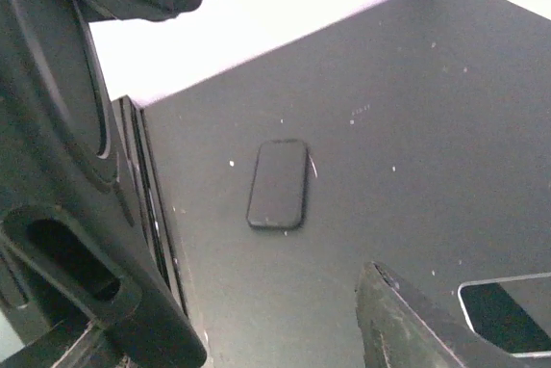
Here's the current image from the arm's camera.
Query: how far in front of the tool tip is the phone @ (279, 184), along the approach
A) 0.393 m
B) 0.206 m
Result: A
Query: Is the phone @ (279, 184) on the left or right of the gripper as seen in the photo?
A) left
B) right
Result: B
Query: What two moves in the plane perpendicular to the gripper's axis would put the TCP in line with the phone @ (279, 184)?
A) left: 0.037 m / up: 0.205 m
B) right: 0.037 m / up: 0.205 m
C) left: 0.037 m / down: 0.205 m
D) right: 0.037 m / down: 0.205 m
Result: D
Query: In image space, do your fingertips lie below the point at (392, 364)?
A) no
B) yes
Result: A
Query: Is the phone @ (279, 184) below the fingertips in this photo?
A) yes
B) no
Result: B
